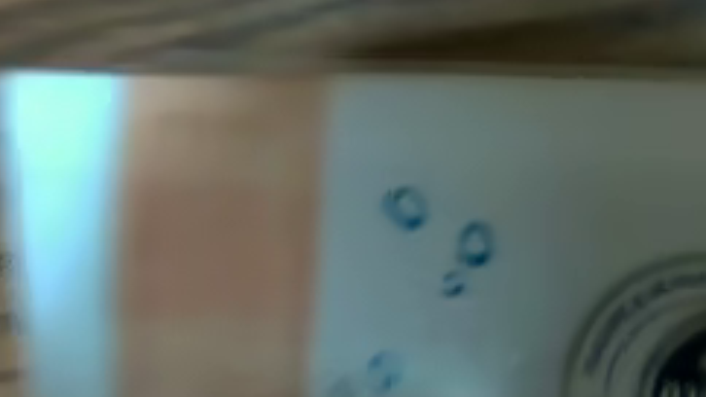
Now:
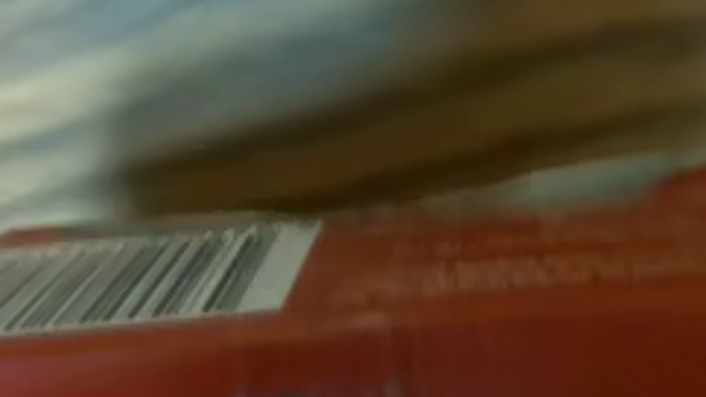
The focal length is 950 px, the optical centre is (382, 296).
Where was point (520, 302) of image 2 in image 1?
moved
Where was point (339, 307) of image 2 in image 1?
moved
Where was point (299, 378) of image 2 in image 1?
moved
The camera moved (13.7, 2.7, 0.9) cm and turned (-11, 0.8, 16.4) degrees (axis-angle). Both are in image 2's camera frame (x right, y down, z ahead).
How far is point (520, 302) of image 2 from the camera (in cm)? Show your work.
In image 1: it moved, so can't triangulate
Depth by eye ≈ 6.2 cm
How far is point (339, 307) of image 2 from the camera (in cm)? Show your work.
In image 1: it moved, so can't triangulate
Depth by eye ≈ 6.4 cm
